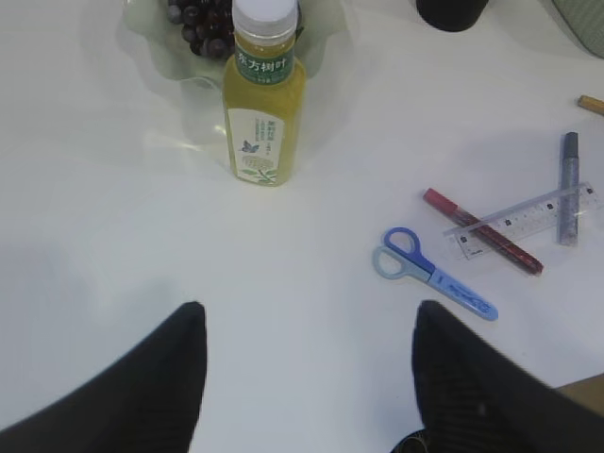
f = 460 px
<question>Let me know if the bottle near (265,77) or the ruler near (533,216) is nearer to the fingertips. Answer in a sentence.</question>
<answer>The fingertips lie closer to one of the bottle near (265,77) and the ruler near (533,216): the bottle.</answer>
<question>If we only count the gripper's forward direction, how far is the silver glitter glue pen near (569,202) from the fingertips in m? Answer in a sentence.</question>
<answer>The silver glitter glue pen near (569,202) lies ahead of the gripper tips, along the gripper axis, by 0.340 metres.</answer>
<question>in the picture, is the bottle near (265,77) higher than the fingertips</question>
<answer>Yes.</answer>
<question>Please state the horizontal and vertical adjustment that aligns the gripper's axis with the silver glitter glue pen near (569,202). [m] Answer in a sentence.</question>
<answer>In gripper coordinates, pointing the fingers straight at the silver glitter glue pen near (569,202) calls for a shift of 0.261 metres right and 0.087 metres down.</answer>
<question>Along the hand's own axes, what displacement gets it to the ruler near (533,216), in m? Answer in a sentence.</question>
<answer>The TCP reaches the ruler near (533,216) after a tool-frame translation of 0.223 metres right, 0.098 metres down and 0.329 metres forward.</answer>
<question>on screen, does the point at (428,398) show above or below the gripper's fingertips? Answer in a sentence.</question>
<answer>The point at (428,398) appears below the gripper's fingertips in the image.</answer>
